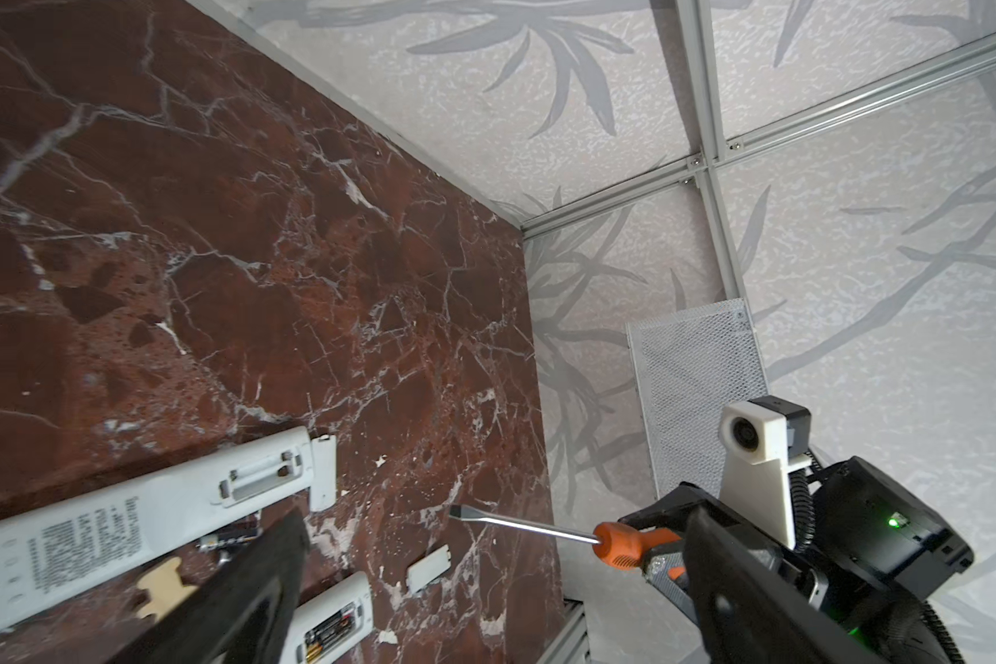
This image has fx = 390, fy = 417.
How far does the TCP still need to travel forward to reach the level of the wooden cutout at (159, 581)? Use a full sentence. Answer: The approach depth from the fingertips to the wooden cutout at (159, 581) is about 9.4 cm.
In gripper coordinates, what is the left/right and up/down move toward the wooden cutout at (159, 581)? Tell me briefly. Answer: It's 21.4 cm left and 16.8 cm down.
